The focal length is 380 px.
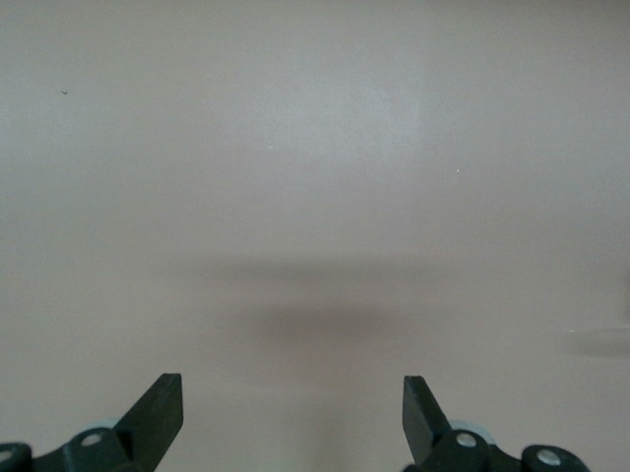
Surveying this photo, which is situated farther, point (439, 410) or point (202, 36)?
point (202, 36)

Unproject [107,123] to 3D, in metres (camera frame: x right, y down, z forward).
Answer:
(-0.309, -0.172, 0.556)

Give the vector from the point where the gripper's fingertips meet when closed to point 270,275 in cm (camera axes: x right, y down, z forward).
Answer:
(-6.3, -0.7, 42.4)

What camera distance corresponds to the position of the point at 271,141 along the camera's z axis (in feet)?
1.811

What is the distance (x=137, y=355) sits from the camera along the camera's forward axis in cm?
62.0

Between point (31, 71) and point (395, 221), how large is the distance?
572 millimetres

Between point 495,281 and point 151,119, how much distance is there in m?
0.566

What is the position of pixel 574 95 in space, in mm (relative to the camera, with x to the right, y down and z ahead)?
(357, -201, 526)

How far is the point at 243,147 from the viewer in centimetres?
55.5

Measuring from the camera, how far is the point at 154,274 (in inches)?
23.42

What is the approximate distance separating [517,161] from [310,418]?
51.1 cm

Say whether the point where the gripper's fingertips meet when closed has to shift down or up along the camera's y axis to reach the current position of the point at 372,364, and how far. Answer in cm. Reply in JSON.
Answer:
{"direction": "down", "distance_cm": 13.5}

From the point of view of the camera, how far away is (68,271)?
1.964 ft

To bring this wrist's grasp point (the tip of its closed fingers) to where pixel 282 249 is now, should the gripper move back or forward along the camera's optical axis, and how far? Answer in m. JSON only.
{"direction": "forward", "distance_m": 0.415}

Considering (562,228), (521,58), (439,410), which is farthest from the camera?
(562,228)

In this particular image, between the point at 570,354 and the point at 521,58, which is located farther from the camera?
the point at 570,354

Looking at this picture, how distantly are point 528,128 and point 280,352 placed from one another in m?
0.498

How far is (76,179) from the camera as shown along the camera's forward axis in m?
0.573

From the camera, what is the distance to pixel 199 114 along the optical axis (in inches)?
21.63

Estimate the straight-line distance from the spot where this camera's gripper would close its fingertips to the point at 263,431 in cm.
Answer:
54.2

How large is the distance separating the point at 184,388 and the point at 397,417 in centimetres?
35.2

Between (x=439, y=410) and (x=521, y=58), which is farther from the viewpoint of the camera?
(x=521, y=58)

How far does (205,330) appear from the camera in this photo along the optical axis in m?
0.608

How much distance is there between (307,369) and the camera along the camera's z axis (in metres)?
0.612

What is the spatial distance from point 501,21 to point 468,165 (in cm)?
19.6

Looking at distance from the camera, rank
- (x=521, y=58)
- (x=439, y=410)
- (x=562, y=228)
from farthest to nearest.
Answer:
(x=562, y=228)
(x=521, y=58)
(x=439, y=410)

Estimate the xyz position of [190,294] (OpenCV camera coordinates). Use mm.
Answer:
(-200, 85, 598)
